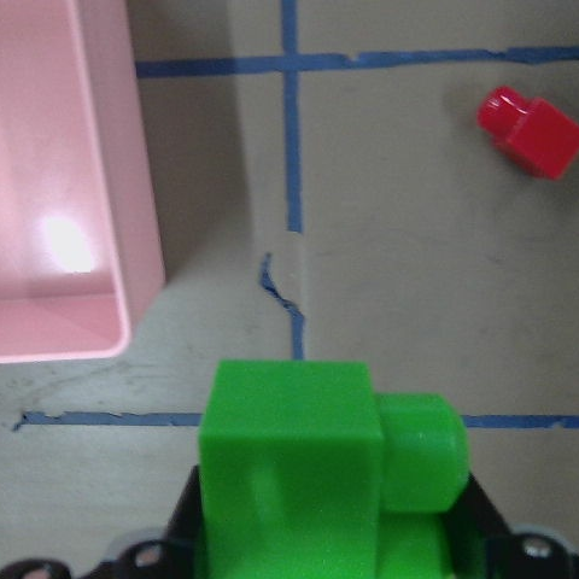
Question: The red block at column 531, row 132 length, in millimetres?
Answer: Around 61 millimetres, longest side.

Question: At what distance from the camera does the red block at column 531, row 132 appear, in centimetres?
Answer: It's 32 centimetres away.

